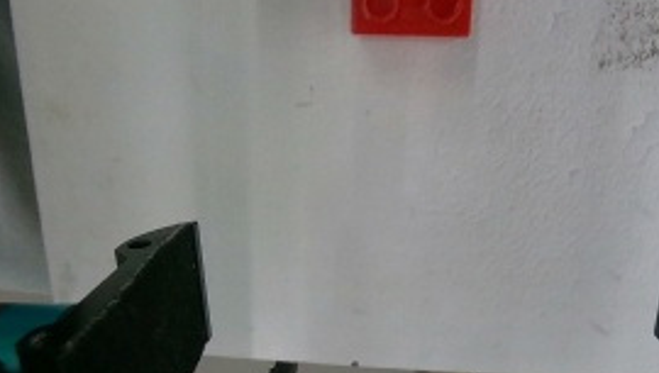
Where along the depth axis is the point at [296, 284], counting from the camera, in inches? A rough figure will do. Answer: Looking through the camera, the point at [296, 284] is about 8 in away.
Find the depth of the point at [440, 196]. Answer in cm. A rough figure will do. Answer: The distance from the camera to the point at [440, 196] is 20 cm.
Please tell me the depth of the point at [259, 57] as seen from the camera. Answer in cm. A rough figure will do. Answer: Looking through the camera, the point at [259, 57] is about 19 cm away.
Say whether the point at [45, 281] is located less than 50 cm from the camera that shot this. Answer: yep
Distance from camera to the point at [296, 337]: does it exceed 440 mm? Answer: nope
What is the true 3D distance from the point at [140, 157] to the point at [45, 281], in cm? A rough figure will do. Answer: A string stretched from the point at [140, 157] to the point at [45, 281] would measure 18 cm.
